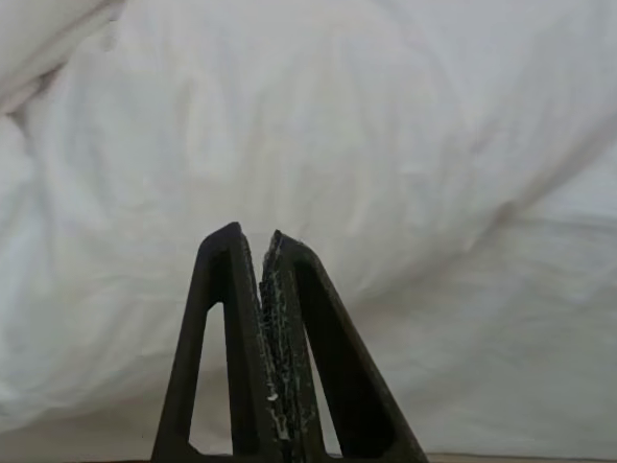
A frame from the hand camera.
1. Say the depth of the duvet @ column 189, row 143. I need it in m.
0.349 m
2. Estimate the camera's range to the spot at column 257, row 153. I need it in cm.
36.8 cm
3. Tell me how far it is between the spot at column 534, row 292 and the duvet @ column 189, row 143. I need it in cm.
28.1 cm
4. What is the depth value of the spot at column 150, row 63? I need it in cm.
36.1 cm
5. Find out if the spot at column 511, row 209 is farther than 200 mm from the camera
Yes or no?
Yes
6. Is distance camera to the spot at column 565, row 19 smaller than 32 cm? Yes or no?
No
